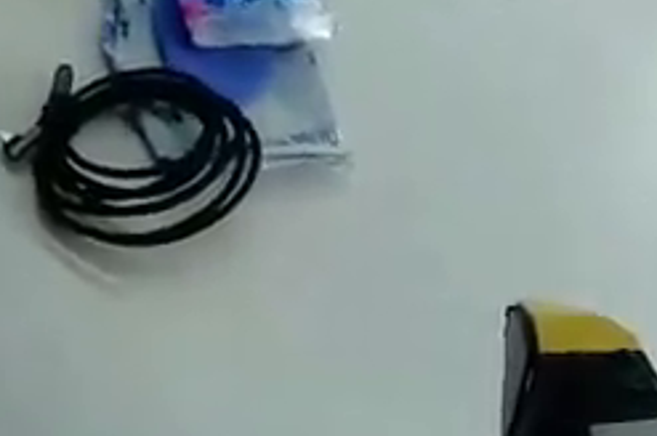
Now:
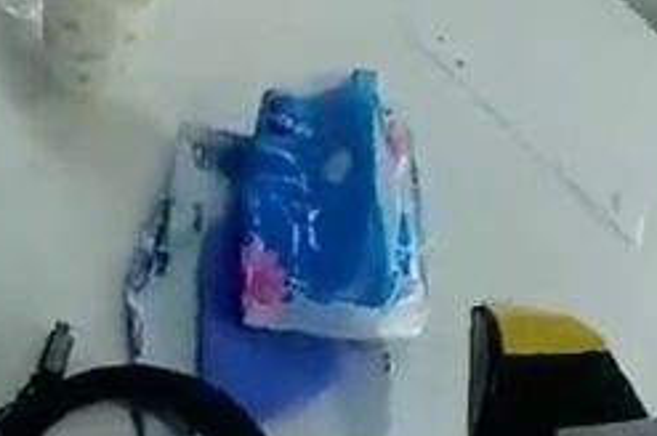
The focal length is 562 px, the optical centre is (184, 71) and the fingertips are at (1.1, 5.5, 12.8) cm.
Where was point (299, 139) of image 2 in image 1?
out of view
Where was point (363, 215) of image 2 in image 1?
out of view
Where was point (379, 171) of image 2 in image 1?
out of view
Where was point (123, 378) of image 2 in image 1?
[116, 88]
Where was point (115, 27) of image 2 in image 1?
out of view
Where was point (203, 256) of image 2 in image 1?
[153, 18]
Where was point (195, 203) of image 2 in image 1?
out of view
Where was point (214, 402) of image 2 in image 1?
[188, 86]
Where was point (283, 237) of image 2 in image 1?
out of view
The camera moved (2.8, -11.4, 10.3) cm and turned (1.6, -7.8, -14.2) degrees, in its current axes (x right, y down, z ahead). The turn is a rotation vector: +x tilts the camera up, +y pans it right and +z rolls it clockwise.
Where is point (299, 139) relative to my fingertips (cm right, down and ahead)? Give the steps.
Match in image 1: out of view, so can't triangulate
Depth by eye: about 29.1 cm
Right of the camera: about 6.1 cm
Down from the camera: about 3.6 cm
From the fingertips = (right, down, depth) - fingertips = (6.1, 3.6, 29.1) - (1.1, 5.5, 12.8) = (5.0, -1.9, 16.3) cm
Between the fingers? no
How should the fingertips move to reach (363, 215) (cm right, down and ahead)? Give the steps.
Match in image 1: out of view, so can't triangulate
Depth by eye: about 24.7 cm
Right of the camera: about 8.4 cm
Down from the camera: about 6.7 cm
From the fingertips = (right, down, depth) - fingertips = (8.4, 6.7, 24.7) - (1.1, 5.5, 12.8) = (7.3, 1.2, 11.9) cm
Between the fingers? no
